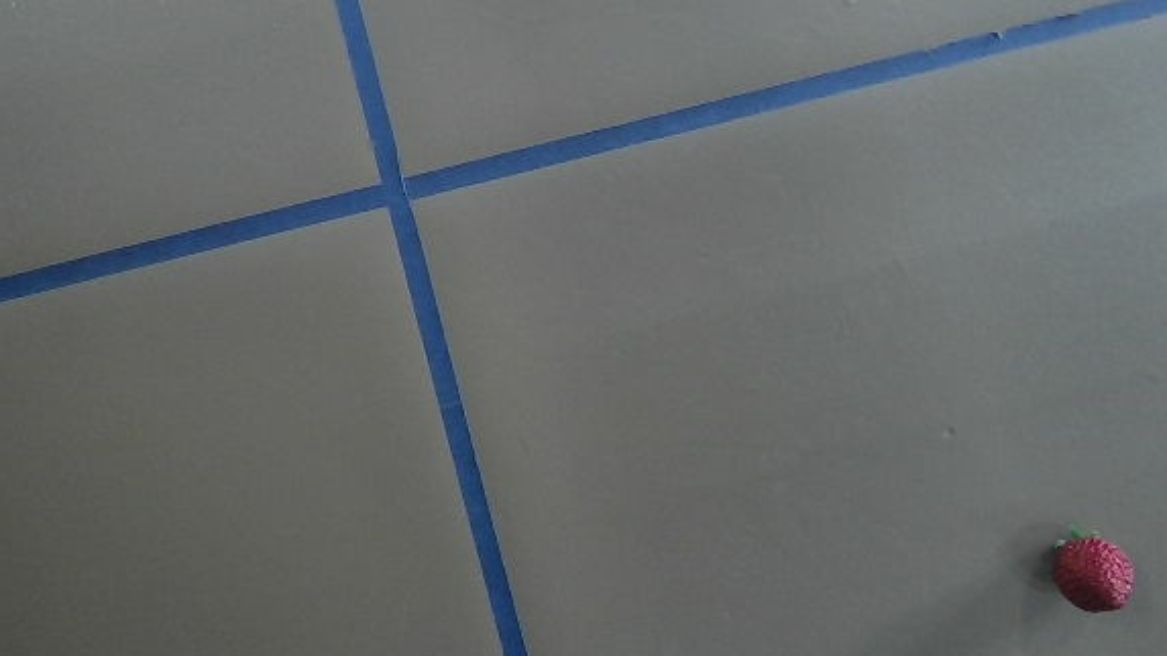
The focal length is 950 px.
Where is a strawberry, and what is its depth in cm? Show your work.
Position in the image: (1092, 571)
Edges: (1091, 610), (1097, 535)
Apparent size = sqrt((1097 - 1091)^2 + (610 - 535)^2) = 75 px
Physical size ≈ 3.1 cm
Depth = focal length * physical size / apparent size = 950 * 3.1 / 75 = 39.3 cm
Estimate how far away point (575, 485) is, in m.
0.404
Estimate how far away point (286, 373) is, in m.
0.399
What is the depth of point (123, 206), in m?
0.395
